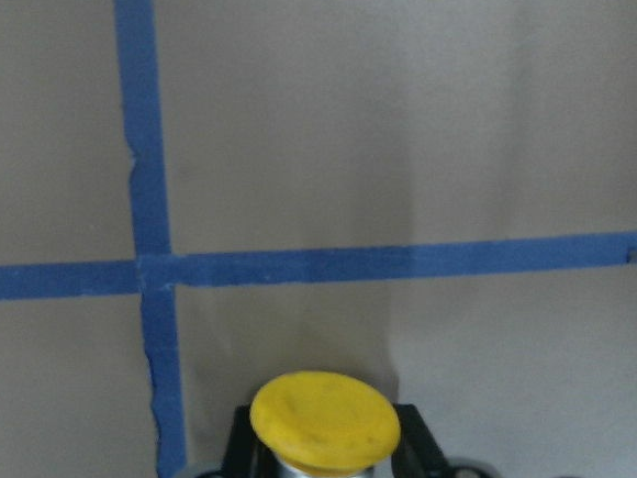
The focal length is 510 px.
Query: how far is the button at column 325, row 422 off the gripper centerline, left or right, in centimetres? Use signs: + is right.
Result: -0.2
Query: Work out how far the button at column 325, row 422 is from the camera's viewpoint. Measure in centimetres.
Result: 13.2
